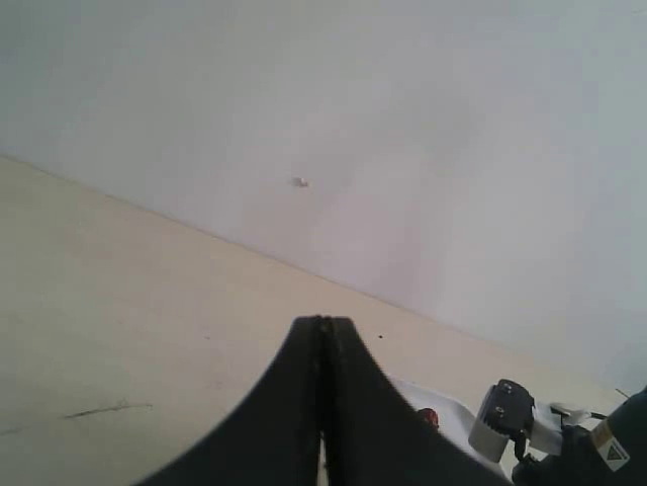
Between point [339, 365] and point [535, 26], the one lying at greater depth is point [535, 26].
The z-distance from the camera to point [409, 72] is 64.0cm.
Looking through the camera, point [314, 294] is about 69.9cm away.
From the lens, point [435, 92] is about 65.6cm away.
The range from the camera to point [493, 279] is 80.4cm.
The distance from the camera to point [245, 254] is 70.5cm.
